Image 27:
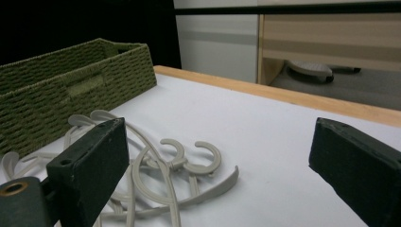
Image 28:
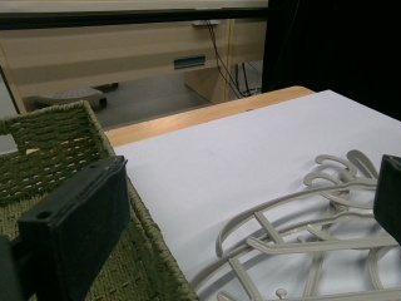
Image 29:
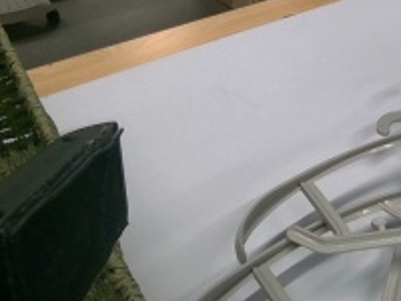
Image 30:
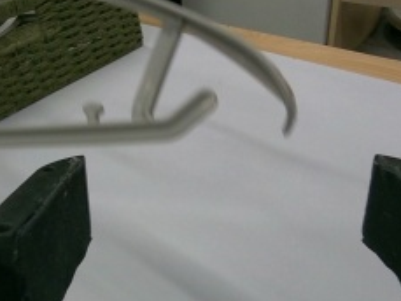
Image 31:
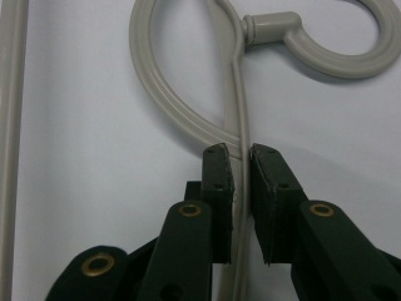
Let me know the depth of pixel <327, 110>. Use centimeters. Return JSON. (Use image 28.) {"result_cm": 61.2}
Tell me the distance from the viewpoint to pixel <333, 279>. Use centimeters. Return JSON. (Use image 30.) {"result_cm": 24.8}
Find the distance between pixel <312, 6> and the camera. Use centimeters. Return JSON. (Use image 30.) {"result_cm": 149.2}
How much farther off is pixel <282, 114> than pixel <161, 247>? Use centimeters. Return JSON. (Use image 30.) {"result_cm": 11.7}
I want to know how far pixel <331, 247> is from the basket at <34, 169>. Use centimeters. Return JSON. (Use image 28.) {"result_cm": 37.3}
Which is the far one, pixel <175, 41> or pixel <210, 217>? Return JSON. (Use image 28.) {"result": "pixel <175, 41>"}
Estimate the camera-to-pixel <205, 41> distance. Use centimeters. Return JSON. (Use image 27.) {"result_cm": 170.4}
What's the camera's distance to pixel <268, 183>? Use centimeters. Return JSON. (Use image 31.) {"result_cm": 7.5}
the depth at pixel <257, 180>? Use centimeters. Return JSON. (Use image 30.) {"result_cm": 32.5}
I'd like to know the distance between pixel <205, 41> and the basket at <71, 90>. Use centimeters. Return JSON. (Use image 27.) {"result_cm": 141.1}
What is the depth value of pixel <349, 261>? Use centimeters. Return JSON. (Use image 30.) {"result_cm": 25.6}
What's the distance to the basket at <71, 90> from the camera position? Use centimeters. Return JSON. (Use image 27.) {"result_cm": 44.6}
